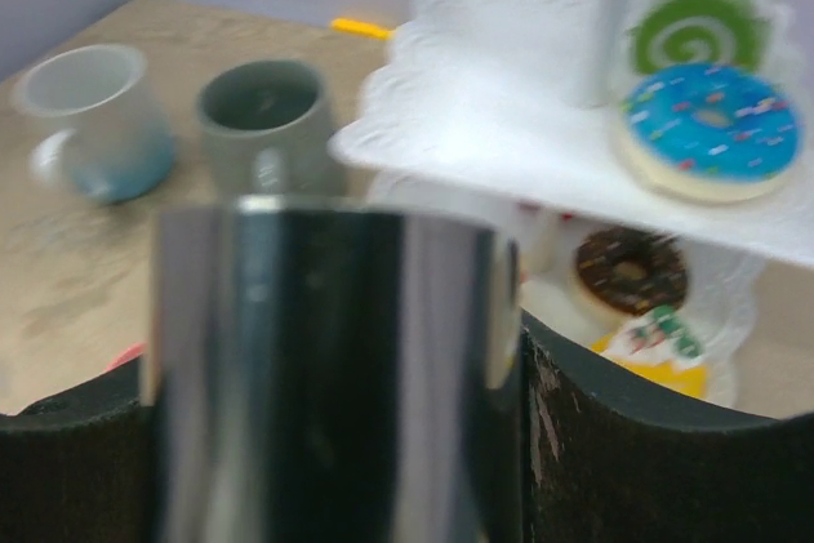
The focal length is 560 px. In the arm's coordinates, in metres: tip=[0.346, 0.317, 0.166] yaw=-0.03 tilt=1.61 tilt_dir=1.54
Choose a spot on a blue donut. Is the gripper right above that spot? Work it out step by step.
Blue donut: pixel (712, 120)
Where the gripper would land: (388, 495)
Offset right in the image ~ 0.133 m
Offset up in the image ~ 0.092 m
Image right, in the arm's axes = (cos(yaw), sin(yaw)) = (cos(-0.03), sin(-0.03)) = (1.000, -0.030)
Image up, in the arm's axes = (-sin(yaw), cos(yaw)) = (0.030, 1.000)
Move = offset right * image right + offset up * image up = 0.133 * (1.000, -0.030) + 0.092 * (0.030, 1.000) = (0.136, 0.088) m
Target = tip + move = (0.346, 0.317) + (0.136, 0.088) = (0.482, 0.405) m
Length of the move = sqrt(0.136**2 + 0.088**2) = 0.162 m
Lined up (within 0.02 m)? 0.162 >= 0.02, so no
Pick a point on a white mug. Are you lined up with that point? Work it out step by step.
White mug: pixel (105, 156)
Where the gripper would land: (388, 495)
Offset right in the image ~ -0.195 m
Offset up in the image ~ 0.216 m
Image right, in the arm's axes = (cos(yaw), sin(yaw)) = (cos(-0.03), sin(-0.03)) = (1.000, -0.030)
Image up, in the arm's axes = (-sin(yaw), cos(yaw)) = (0.030, 1.000)
Move = offset right * image right + offset up * image up = -0.195 * (1.000, -0.030) + 0.216 * (0.030, 1.000) = (-0.189, 0.222) m
Target = tip + move = (0.346, 0.317) + (-0.189, 0.222) = (0.157, 0.539) m
Length of the move = sqrt((-0.189)**2 + 0.222**2) = 0.292 m
Lined up (within 0.02 m)? 0.292 >= 0.02, so no
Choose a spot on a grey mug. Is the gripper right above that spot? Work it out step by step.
Grey mug: pixel (263, 105)
Where the gripper would land: (388, 495)
Offset right in the image ~ -0.088 m
Offset up in the image ~ 0.265 m
Image right, in the arm's axes = (cos(yaw), sin(yaw)) = (cos(-0.03), sin(-0.03)) = (1.000, -0.030)
Image up, in the arm's axes = (-sin(yaw), cos(yaw)) = (0.030, 1.000)
Move = offset right * image right + offset up * image up = -0.088 * (1.000, -0.030) + 0.265 * (0.030, 1.000) = (-0.080, 0.268) m
Target = tip + move = (0.346, 0.317) + (-0.080, 0.268) = (0.266, 0.585) m
Length of the move = sqrt((-0.080)**2 + 0.268**2) = 0.280 m
Lined up (within 0.02 m)? 0.280 >= 0.02, so no
